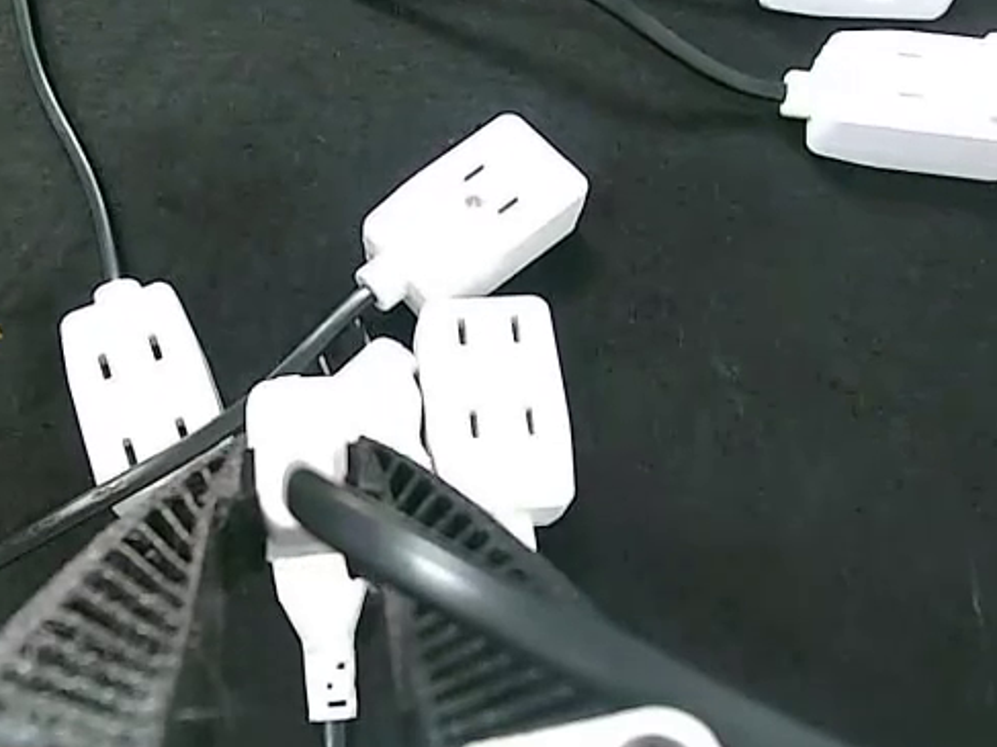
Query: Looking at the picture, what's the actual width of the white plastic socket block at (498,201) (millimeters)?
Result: 32 mm.
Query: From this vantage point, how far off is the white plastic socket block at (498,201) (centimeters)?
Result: 21.4 cm.
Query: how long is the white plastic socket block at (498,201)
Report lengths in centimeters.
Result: 5.4 cm.
